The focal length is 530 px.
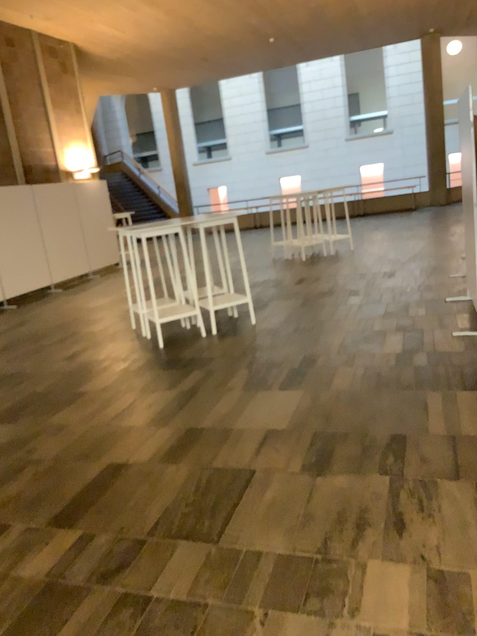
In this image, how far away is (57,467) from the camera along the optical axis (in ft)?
10.3

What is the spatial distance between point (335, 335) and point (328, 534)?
280 centimetres

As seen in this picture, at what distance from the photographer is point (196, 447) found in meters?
3.14

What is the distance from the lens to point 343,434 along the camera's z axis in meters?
3.05

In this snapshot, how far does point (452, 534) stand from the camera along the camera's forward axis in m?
2.12

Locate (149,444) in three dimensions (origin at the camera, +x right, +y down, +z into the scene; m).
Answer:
(-0.54, 0.81, 3.25)

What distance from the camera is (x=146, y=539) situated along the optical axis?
7.68ft

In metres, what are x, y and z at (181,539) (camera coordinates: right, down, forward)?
(-0.24, 0.99, 2.31)

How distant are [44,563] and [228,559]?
798mm

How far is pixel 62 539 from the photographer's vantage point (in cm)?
244

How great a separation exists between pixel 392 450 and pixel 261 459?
0.70 m

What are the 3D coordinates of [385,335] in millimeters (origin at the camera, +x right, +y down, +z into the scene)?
(1287, 212, 4652)

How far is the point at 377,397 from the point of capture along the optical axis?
348cm

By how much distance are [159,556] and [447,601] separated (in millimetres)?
1114

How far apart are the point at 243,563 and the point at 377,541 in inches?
21.2

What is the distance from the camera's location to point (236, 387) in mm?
4000

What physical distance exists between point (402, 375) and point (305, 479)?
146 cm

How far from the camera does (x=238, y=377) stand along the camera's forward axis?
4207 millimetres
